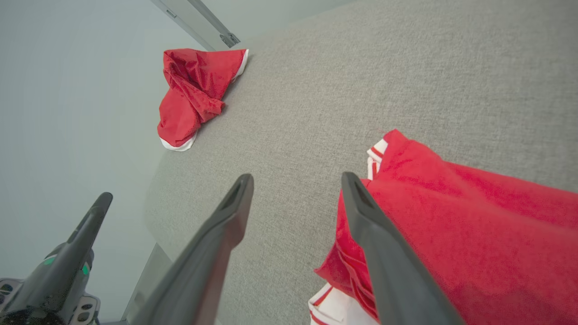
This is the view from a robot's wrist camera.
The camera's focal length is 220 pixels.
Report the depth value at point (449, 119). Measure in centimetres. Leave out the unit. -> 16.8
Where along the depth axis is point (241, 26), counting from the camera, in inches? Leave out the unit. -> 34.9
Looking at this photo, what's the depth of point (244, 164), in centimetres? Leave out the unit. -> 30.1
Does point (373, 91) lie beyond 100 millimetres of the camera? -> yes
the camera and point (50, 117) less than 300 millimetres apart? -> no
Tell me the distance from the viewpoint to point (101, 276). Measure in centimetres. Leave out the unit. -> 79.7
